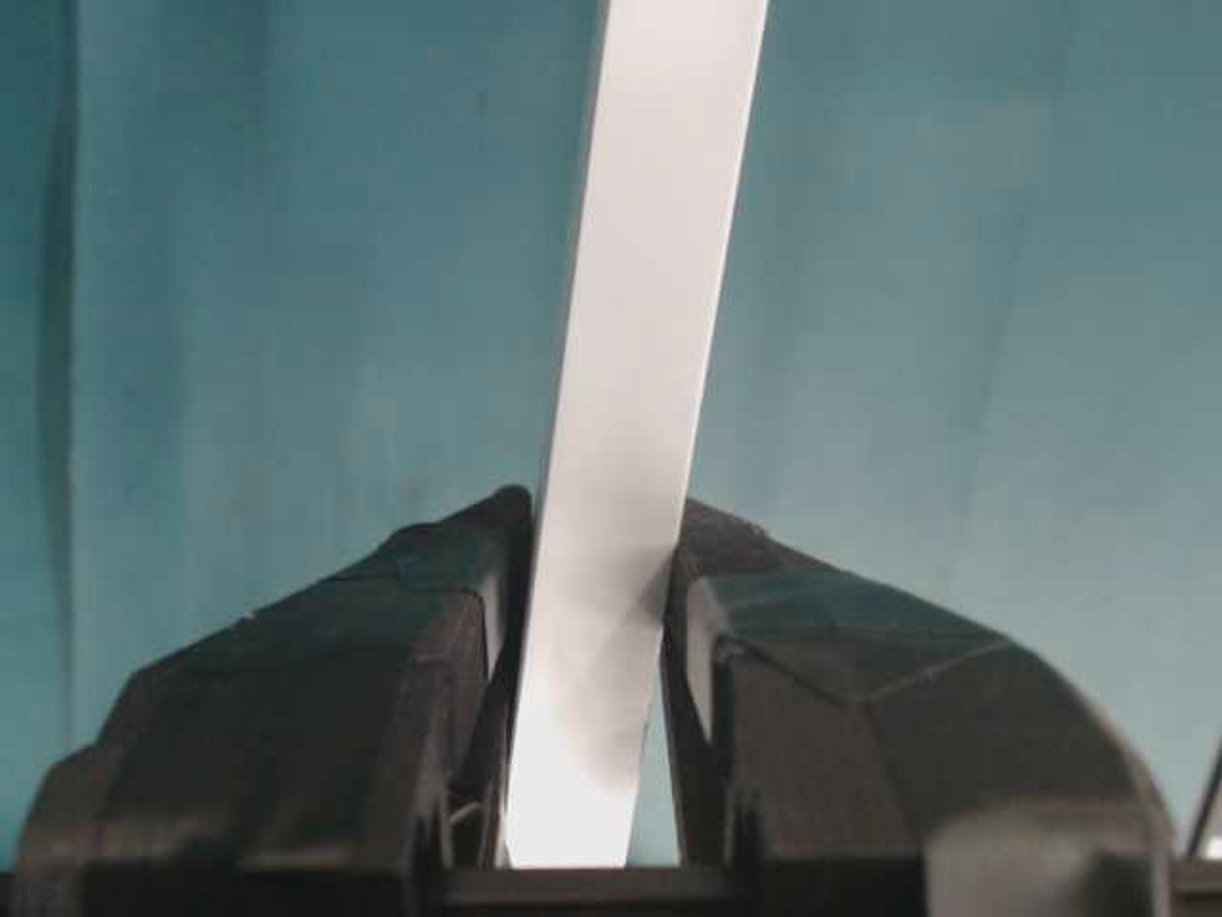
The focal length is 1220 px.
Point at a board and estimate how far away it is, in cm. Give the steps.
Pixel: (640, 383)
Opposite edges: (554, 422), (694, 440)
Size in the image = sqrt((694 - 554)**2 + (440 - 422)**2) = 141 px
Actual size ~ 1.4 cm
Depth = focal length * actual size / size in the image = 1220 * 1.4 / 141 = 12.1 cm
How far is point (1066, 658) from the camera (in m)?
0.466
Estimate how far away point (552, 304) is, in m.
0.421
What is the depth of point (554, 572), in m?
0.129
